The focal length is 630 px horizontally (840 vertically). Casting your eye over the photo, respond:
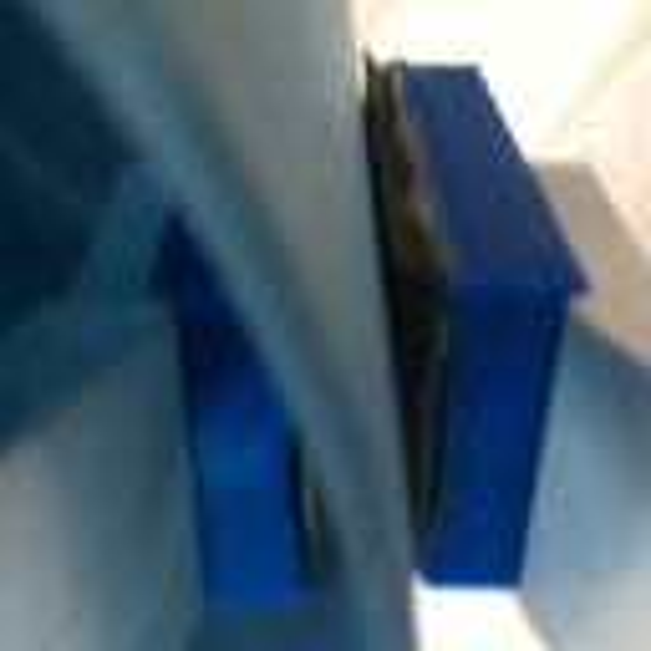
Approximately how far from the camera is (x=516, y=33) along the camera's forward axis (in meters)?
0.23

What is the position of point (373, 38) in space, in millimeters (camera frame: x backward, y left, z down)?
(-221, -17, -75)

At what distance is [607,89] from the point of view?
23.8 cm

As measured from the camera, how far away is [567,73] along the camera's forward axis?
0.23m

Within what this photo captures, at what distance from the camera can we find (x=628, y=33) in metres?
0.23

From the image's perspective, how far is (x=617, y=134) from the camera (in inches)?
9.66

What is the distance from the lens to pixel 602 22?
0.23m

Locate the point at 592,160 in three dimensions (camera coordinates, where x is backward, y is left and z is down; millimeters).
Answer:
(-249, -105, -48)

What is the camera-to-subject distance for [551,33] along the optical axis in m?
0.23

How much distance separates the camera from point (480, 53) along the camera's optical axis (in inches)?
8.98

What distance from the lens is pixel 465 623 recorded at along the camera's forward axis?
334 mm

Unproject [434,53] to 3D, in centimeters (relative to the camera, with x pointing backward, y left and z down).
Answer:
(-22.6, -3.9, -7.3)
